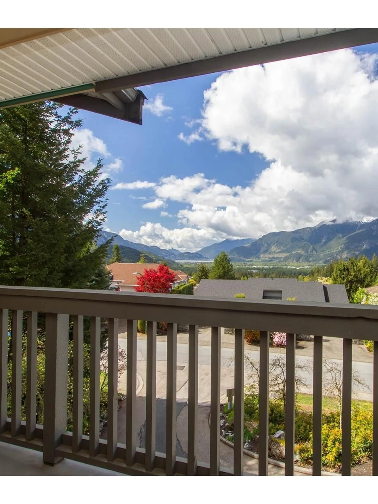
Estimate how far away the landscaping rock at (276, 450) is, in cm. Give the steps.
Edge pixels: (270, 438), (283, 461)
Actual span ≈ 34.8 cm
Span in the image = sqrt((283 - 270)^2 + (461 - 438)^2) = 26 px
Focal length ≈ 340 px
Distance from the camera = focal length * actual span / span in the image = 340 * 34.8 / 26 = 455.1 cm
